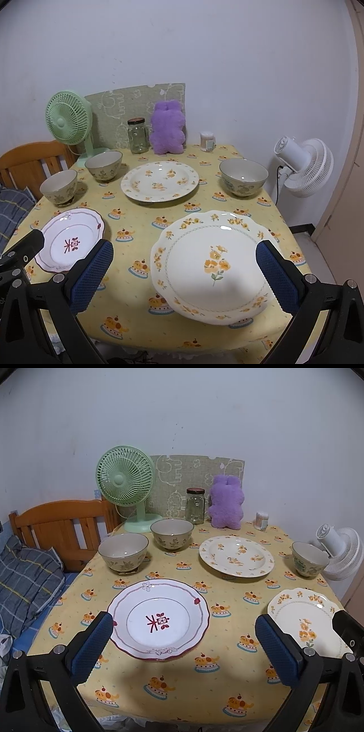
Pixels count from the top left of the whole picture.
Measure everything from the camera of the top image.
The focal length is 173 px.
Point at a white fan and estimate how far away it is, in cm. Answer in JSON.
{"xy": [304, 165], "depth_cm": 59.6}
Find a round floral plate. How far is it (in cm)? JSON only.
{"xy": [159, 181], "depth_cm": 49.6}
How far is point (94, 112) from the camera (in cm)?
65.5
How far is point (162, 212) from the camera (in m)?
0.389
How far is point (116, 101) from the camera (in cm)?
64.2
